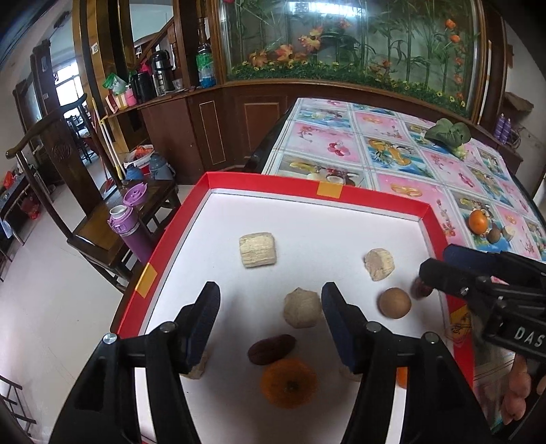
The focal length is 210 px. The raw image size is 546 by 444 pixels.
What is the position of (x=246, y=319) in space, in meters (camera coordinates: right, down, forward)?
(-0.018, 0.063, 0.140)

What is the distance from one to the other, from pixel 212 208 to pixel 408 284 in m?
0.208

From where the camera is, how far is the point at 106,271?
2.645ft

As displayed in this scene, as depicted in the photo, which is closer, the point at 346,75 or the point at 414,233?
the point at 414,233

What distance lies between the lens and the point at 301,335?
0.432 ft

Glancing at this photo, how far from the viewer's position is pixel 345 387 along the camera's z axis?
105 mm

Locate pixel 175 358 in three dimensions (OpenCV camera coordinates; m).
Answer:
(-0.035, 0.046, 0.060)

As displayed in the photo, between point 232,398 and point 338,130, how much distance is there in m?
0.453

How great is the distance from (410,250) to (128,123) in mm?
2069

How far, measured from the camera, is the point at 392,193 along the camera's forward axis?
25.0 centimetres

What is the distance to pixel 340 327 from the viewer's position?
0.084 m

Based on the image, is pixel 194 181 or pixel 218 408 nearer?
pixel 218 408

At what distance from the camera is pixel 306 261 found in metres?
0.173

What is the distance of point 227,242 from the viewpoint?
18.7cm

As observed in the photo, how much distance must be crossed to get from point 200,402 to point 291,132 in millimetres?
401

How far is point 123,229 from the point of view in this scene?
35.8 centimetres

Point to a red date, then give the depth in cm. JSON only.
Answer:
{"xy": [271, 348], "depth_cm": 11.5}

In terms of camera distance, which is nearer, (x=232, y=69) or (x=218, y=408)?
(x=218, y=408)

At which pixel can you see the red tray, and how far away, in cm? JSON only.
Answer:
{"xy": [306, 186], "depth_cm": 21.0}

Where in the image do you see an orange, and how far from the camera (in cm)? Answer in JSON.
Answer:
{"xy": [288, 383], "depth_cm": 8.9}
